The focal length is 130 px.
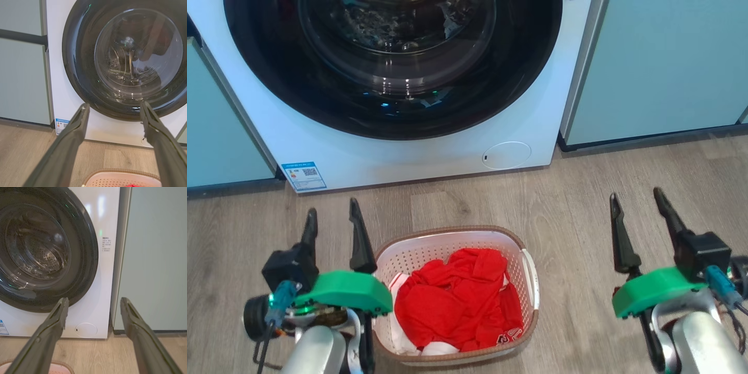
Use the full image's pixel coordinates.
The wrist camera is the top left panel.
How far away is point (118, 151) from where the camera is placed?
65.5cm

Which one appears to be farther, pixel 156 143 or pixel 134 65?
pixel 134 65

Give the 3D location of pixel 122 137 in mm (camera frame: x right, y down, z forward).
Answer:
(147, 223, 629)

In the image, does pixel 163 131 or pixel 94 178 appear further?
pixel 94 178

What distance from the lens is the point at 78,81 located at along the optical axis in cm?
46.5

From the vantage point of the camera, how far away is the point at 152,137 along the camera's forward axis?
7.6 centimetres

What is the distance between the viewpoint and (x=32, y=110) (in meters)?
0.633

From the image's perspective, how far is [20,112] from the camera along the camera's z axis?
65.0 centimetres

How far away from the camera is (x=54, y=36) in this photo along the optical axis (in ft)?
1.373

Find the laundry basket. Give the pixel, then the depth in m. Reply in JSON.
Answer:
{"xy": [121, 173], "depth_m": 0.436}

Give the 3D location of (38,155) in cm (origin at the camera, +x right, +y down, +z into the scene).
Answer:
(-24.7, 28.4, 63.4)

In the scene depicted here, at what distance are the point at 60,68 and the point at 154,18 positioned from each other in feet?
1.155

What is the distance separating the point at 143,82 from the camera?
0.473m

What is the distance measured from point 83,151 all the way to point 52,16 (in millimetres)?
581

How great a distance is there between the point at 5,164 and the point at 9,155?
0.136 feet

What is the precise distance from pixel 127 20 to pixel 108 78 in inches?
8.23

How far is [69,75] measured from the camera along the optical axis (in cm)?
45.6

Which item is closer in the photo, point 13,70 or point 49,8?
point 49,8
